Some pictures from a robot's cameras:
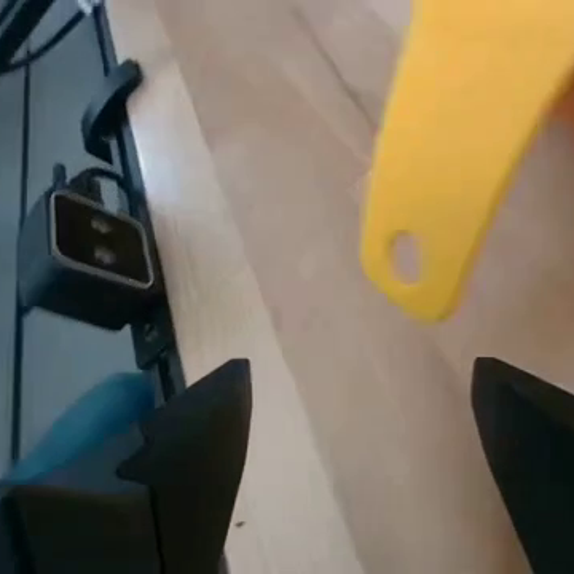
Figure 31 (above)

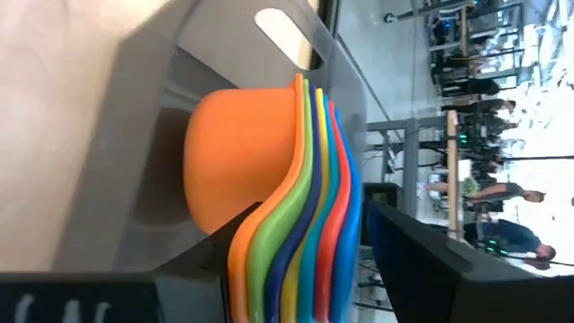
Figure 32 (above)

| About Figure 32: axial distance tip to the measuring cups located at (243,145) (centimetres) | 2.0 |
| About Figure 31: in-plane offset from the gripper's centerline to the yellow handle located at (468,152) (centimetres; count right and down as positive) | [+1.7, -4.7] |
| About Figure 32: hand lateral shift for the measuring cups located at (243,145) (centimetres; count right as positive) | -2.9 |
